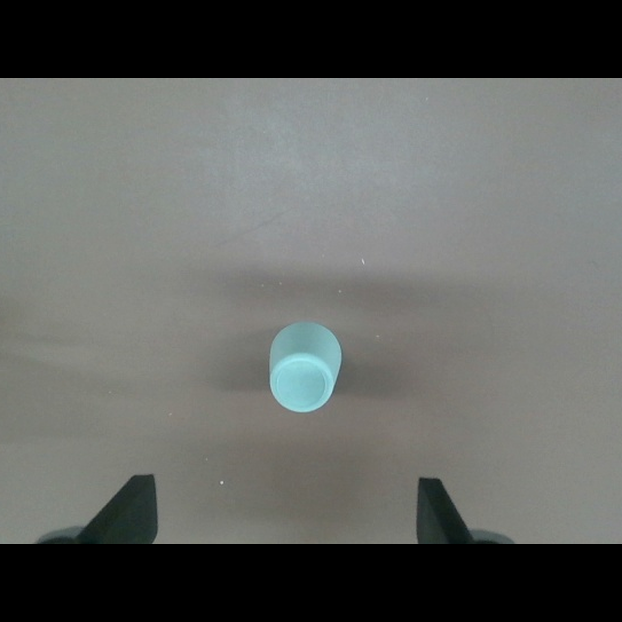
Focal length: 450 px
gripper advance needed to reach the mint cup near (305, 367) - 22.8 centimeters
